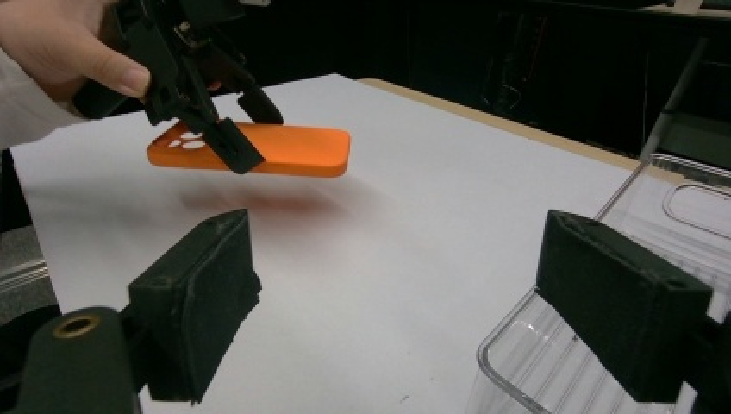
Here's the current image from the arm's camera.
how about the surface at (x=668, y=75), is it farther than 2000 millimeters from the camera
no
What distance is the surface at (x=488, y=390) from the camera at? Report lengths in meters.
0.134 meters
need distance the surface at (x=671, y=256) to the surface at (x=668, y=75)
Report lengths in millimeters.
1608 millimeters
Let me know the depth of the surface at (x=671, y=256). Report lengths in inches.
11.4 inches
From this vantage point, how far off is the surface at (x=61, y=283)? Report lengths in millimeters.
255 millimeters
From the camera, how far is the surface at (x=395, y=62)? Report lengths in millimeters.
1703 millimeters
